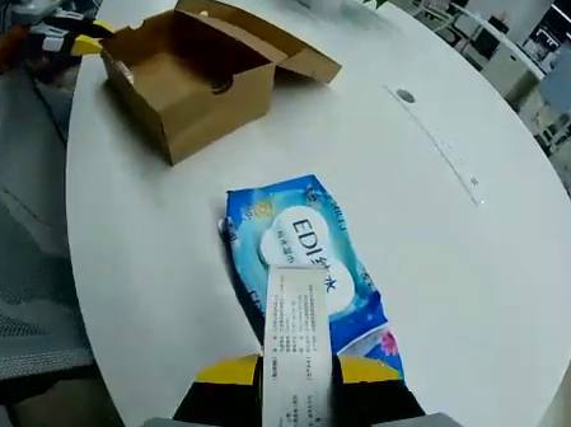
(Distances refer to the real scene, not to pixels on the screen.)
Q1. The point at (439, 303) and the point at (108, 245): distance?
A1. roughly 39.9 centimetres

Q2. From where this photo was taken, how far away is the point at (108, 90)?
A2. roughly 36.4 centimetres

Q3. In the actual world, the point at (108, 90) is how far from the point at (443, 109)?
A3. roughly 65.5 centimetres

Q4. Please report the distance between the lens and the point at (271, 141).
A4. roughly 34.9 centimetres

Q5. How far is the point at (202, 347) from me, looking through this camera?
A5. roughly 22.6 centimetres

